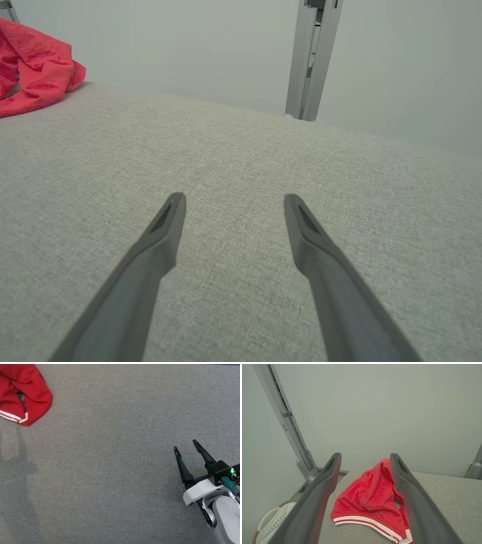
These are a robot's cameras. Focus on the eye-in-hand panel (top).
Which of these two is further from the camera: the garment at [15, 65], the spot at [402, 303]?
the garment at [15, 65]
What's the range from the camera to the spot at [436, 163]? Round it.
25 cm
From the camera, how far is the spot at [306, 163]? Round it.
23 cm
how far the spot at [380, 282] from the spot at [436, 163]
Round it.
17 cm
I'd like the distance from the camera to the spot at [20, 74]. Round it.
34 cm
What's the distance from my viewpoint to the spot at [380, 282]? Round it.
14 cm
